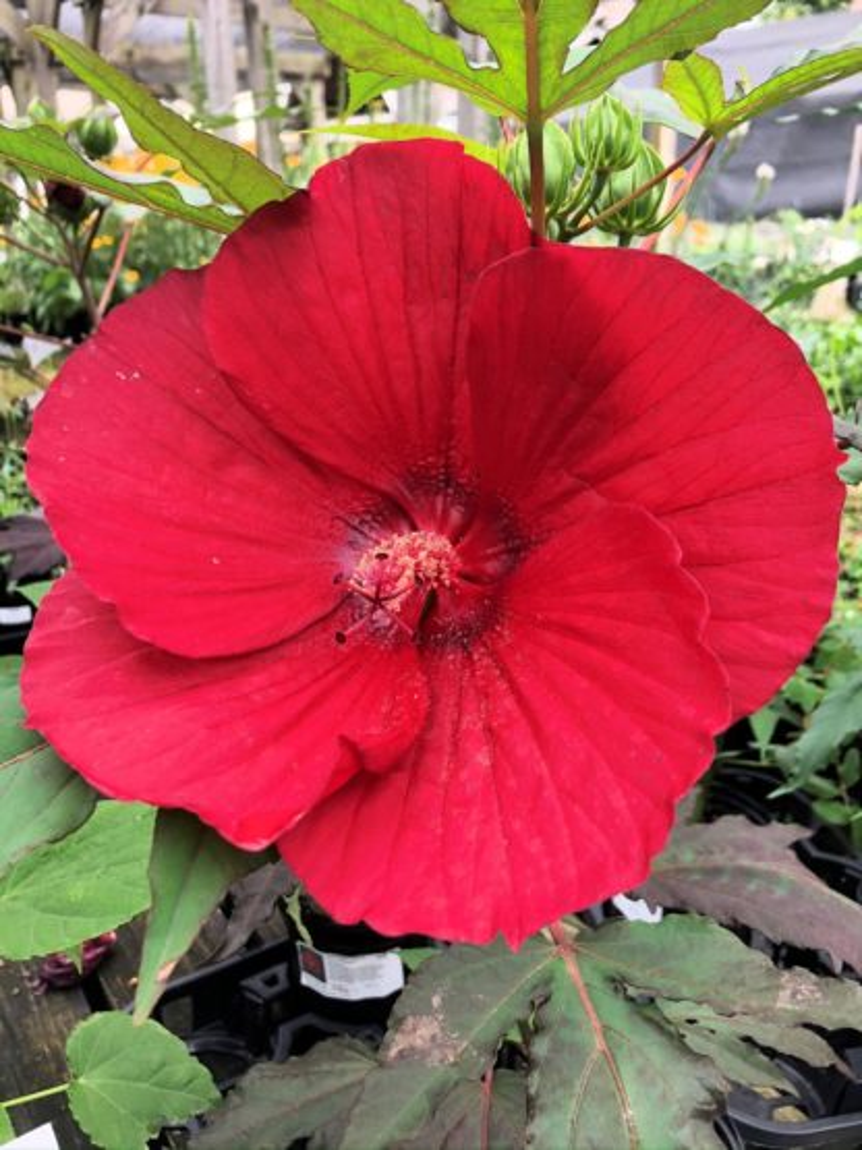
Operator: What is the Euclidean distance between the point at x=326, y=790 and the point at x=782, y=485 (metres)? Tell me briefly.
Robot: Around 0.137 meters, point to point.
Operator: I need the actual distance from the pollen on anthers at x=400, y=579 to the red petal at x=668, y=432, not the on-screen one. Report lengths in metres. Tell me briefly.
Robot: About 0.101 meters, straight-line.
Operator: How far into the scene is the pollen on anthers, counting from the camera (metres)? Tell me briefly.
Robot: It's 0.512 meters away.
Operator: Length of the straight line joining the point at x=226, y=392 and the green leaf at x=170, y=131 (metres)? Tell me briefly.
Robot: Around 0.071 meters.
